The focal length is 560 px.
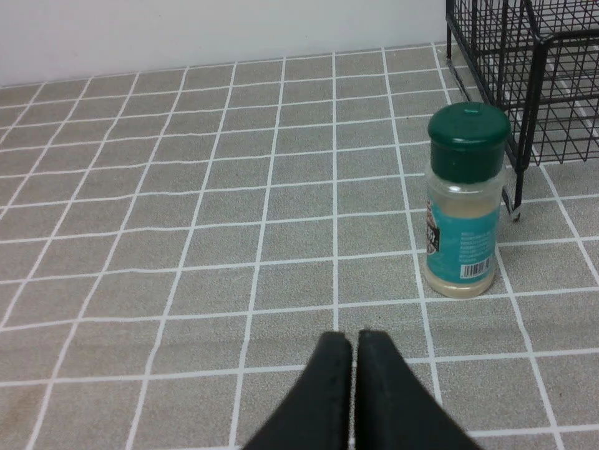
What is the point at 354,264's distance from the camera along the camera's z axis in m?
0.336

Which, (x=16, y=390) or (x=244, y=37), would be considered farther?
(x=244, y=37)

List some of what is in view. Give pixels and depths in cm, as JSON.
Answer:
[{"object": "shaker jar", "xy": [465, 199], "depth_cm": 26.4}]

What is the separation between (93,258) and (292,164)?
153mm

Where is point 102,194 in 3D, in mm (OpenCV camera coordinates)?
(-143, -22, 425)

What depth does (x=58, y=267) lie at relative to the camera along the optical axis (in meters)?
0.367

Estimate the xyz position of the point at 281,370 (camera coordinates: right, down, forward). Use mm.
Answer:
(-9, 74, 285)

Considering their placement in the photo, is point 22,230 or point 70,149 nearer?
point 22,230

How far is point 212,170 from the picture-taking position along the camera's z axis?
431mm

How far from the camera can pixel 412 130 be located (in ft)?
1.454

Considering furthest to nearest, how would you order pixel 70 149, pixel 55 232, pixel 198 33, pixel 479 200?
1. pixel 198 33
2. pixel 70 149
3. pixel 55 232
4. pixel 479 200

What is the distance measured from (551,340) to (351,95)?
11.48 inches

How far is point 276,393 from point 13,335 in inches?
6.19

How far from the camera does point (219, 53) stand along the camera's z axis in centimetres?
57.5

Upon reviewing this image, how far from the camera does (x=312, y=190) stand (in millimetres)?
397

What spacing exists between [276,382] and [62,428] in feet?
0.335

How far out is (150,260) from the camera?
361 millimetres

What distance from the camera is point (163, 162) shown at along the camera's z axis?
17.66 inches
